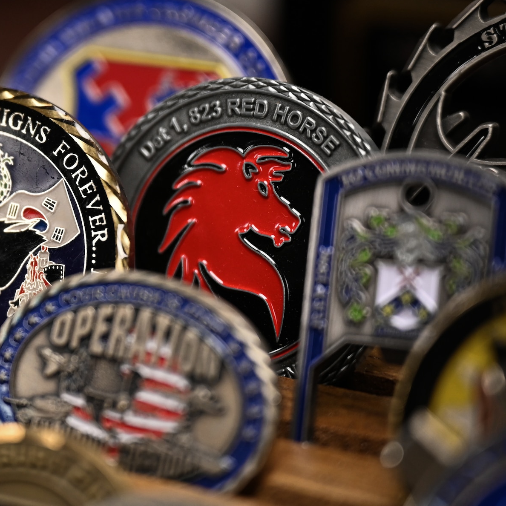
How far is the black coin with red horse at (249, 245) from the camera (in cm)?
47.8
